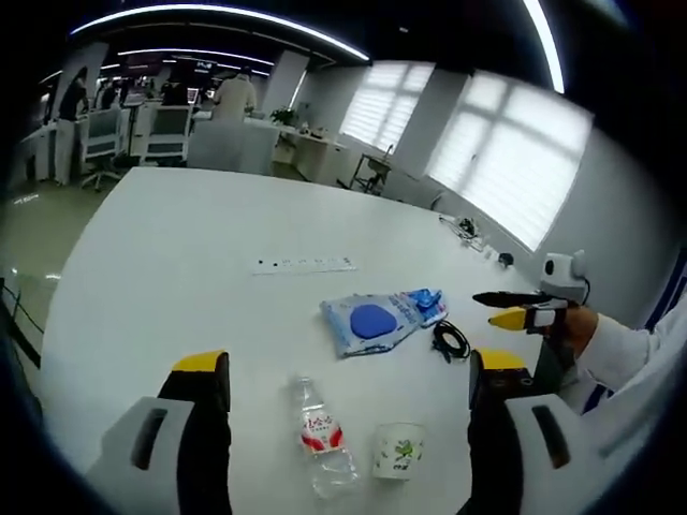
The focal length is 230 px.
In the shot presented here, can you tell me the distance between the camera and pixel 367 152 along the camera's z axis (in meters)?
3.566

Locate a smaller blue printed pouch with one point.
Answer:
(425, 305)

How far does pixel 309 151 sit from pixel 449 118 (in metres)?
2.292

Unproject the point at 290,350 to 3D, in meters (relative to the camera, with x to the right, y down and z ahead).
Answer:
(-0.093, 0.147, 0.322)

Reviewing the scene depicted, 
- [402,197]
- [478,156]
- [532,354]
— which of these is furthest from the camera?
[478,156]

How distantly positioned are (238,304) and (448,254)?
0.922 meters

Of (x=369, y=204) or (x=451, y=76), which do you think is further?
(x=451, y=76)

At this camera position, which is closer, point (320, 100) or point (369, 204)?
point (369, 204)

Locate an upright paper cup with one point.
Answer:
[397,450]

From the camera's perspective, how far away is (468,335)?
0.533 m

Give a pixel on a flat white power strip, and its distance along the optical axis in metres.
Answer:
(305, 262), 0.526 metres

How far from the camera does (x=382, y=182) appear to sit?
303.8cm

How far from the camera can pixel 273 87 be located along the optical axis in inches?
166.17

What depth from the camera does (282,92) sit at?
14.691 ft

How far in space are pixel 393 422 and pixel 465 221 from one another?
1.794m

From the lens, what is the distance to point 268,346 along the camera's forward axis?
31.2 centimetres

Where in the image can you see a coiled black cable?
[450, 340]

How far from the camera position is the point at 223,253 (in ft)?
1.411

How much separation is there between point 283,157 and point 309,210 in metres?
4.394

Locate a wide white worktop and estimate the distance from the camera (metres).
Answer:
[162,278], 0.304 metres

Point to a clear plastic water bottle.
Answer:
(321, 437)

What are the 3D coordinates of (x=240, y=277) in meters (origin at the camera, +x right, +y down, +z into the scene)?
(-0.210, 0.042, 0.400)

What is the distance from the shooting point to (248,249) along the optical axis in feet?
1.562
